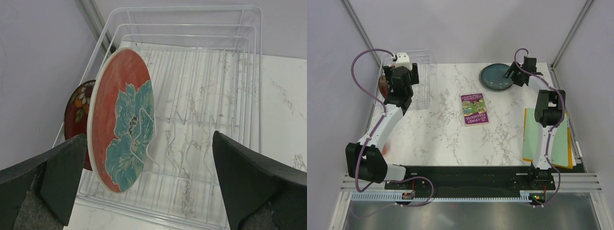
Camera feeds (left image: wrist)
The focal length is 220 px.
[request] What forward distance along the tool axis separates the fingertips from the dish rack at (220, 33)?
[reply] About 36 cm.
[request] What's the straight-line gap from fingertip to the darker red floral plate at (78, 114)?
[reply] Estimated at 24 cm.
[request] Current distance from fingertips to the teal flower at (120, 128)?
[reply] About 20 cm from the teal flower at (120, 128).
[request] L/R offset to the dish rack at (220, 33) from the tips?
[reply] For the dish rack at (220, 33): 16 cm to the right.
